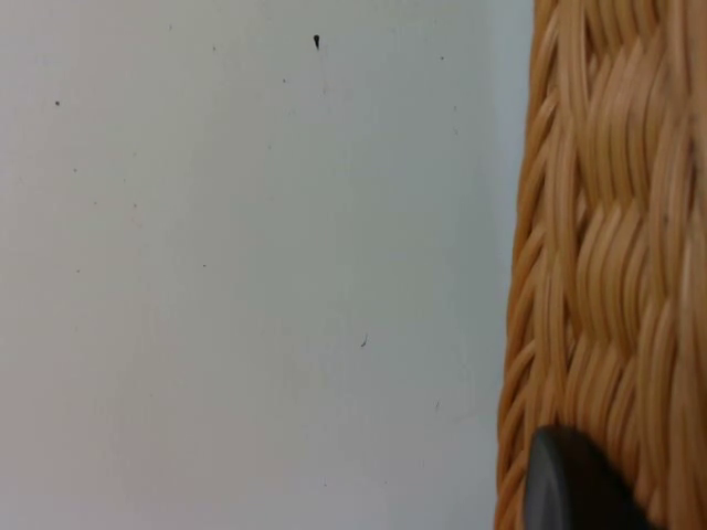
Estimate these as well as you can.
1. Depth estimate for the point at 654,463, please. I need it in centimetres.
I'd estimate 8.8cm.
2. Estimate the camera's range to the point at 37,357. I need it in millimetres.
Depth: 227mm.
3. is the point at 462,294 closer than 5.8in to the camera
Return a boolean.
False
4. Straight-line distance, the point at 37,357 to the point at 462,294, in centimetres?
I'd say 17.4cm.
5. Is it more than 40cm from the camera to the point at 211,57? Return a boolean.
False
